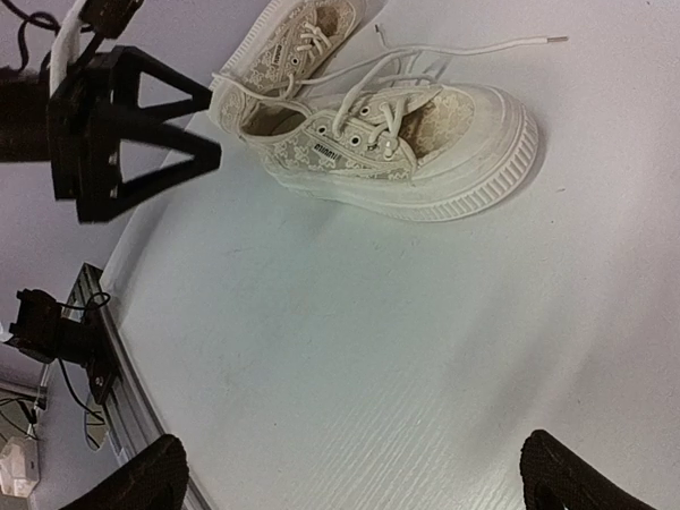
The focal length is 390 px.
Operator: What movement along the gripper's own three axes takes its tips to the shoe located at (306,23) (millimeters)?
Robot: left by 56, then up by 158, then forward by 409
